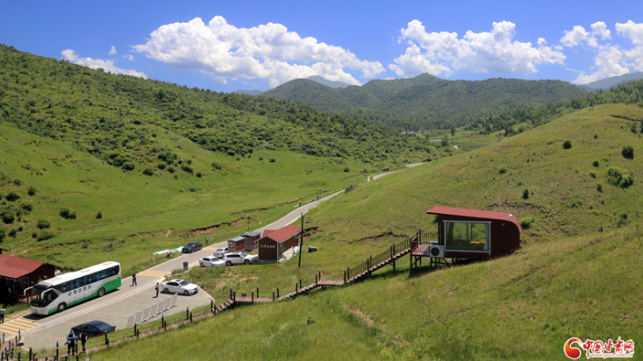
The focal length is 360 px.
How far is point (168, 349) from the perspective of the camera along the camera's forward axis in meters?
20.5

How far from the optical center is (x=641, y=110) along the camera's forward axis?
196 feet

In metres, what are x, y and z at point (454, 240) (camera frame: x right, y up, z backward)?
(9.32, -4.20, -24.98)

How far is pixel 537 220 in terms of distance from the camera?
34031 millimetres

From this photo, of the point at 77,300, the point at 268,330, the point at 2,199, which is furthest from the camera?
the point at 2,199

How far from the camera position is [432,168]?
212 feet

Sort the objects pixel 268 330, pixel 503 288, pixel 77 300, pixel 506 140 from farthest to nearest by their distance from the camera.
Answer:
pixel 506 140 → pixel 77 300 → pixel 268 330 → pixel 503 288

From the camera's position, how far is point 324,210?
66.6 m

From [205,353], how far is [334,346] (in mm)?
7203

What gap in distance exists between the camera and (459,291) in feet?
63.7

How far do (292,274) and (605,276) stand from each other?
85.7ft

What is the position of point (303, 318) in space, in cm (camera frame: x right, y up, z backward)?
(-108, -852, -2203)

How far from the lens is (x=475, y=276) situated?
20.5 metres

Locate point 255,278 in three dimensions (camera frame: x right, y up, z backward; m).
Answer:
(-6.98, -10.38, -37.91)

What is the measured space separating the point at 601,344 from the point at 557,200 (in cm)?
2776

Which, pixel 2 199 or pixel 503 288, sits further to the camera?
pixel 2 199

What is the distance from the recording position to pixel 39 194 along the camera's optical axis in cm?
7444

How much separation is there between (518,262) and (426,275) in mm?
5690

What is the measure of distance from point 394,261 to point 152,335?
58.5 feet

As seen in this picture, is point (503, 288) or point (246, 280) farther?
point (246, 280)

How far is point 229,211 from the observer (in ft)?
260

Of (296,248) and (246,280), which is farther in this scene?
(296,248)

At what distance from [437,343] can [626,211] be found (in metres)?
28.7
